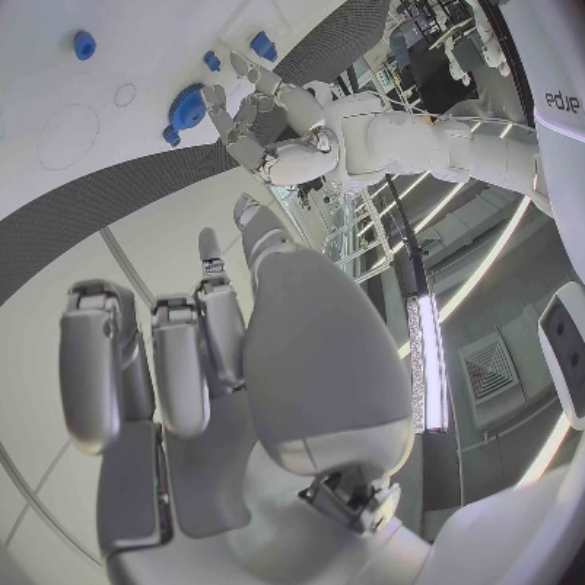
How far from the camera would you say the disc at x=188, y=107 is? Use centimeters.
17.0
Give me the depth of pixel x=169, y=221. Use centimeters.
92.9
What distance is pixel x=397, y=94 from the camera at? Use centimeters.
256.6
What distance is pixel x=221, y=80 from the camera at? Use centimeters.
18.8
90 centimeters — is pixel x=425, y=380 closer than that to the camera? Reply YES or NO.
YES
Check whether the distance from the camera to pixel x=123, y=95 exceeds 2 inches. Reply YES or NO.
YES
